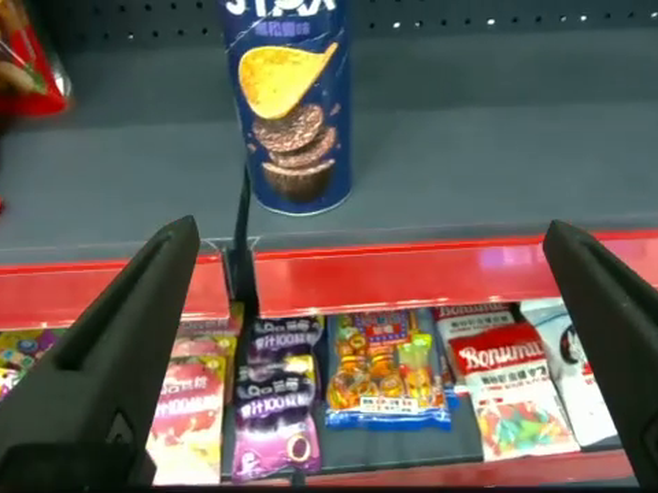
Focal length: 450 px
### Is the surface at x=394, y=180 in excess of 64 centimeters from the lens? Return a boolean.
false

### Quick one: depth of the surface at x=48, y=447? Measure in cm.
6.5 centimeters

### What's the distance from my viewpoint to the surface at x=591, y=45? Measure in cm.
43.7 centimeters

### Estimate depth: the surface at x=383, y=440. Measure in cm.
56.3 centimeters

### Can you tell me which is farther away, the surface at x=607, y=119 or the surface at x=410, y=185?
the surface at x=607, y=119

### Please tell me the depth of the surface at x=550, y=55 as seen from the camera. Measure in cm.
42.2 centimeters

